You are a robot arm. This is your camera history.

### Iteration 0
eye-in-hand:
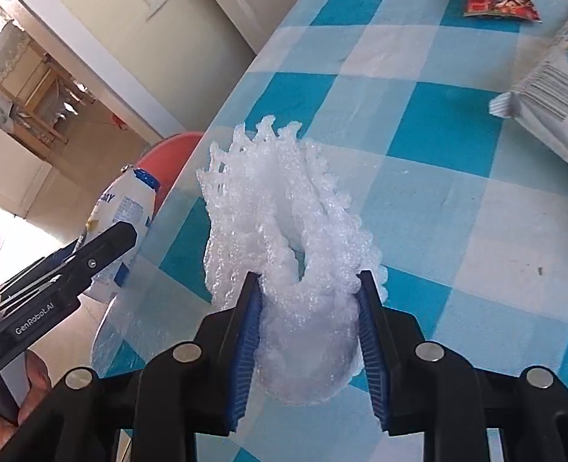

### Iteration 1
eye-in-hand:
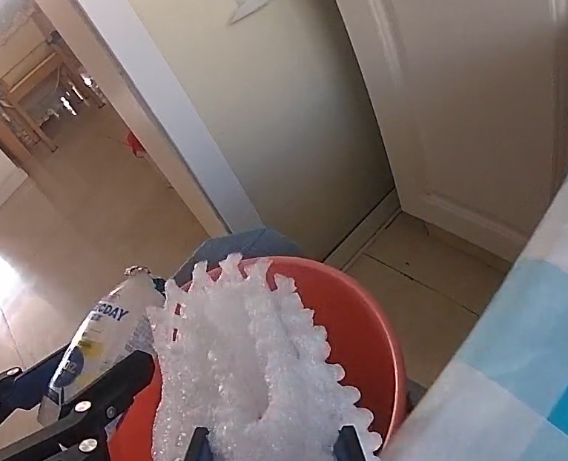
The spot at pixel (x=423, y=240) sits 91.2 cm from the camera.

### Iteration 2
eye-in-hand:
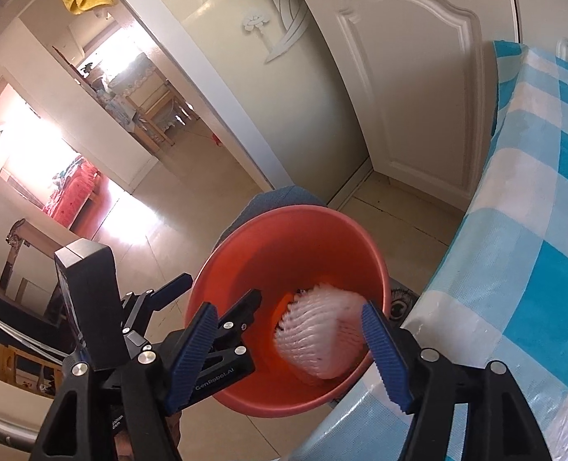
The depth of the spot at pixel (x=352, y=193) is 87.3 cm.
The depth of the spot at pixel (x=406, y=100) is 43.4 cm.
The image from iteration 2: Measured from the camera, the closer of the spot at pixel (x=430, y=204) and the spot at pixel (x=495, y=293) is the spot at pixel (x=495, y=293).
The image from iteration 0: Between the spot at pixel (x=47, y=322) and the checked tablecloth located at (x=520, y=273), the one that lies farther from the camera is the spot at pixel (x=47, y=322).

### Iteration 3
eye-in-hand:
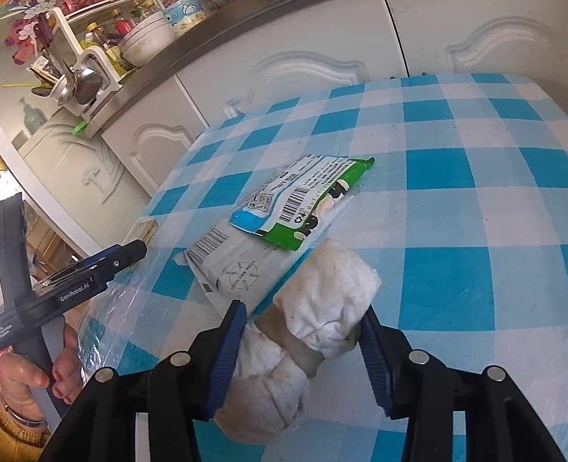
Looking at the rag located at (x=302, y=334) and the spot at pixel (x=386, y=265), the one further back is the spot at pixel (x=386, y=265).
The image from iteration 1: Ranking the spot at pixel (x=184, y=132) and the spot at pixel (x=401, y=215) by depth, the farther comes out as the spot at pixel (x=401, y=215).

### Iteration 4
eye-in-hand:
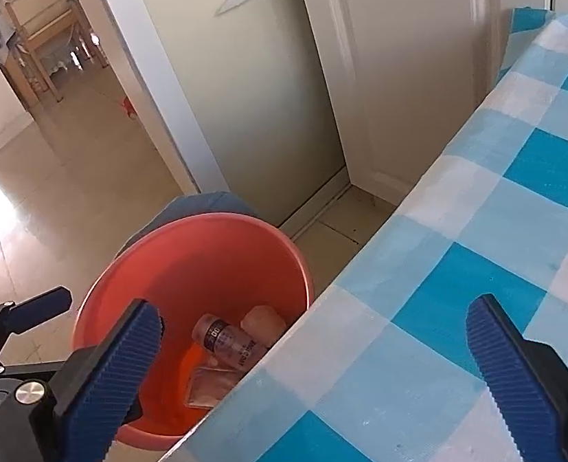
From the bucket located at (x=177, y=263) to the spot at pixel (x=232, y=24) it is 44.6 cm.
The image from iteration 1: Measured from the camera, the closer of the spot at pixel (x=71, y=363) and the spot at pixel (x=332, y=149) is the spot at pixel (x=71, y=363).
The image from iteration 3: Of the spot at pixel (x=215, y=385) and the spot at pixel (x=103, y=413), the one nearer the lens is the spot at pixel (x=103, y=413).
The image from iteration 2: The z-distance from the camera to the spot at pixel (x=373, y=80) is 45.3 cm.
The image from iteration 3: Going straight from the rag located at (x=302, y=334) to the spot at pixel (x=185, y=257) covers 14.4 cm.
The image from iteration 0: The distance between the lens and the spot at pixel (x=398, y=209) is 17.0 cm.
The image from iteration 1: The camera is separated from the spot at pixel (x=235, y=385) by 12.5 cm.
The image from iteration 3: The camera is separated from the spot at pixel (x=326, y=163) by 22.6 cm.
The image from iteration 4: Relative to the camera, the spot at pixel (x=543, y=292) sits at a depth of 17.5 cm.
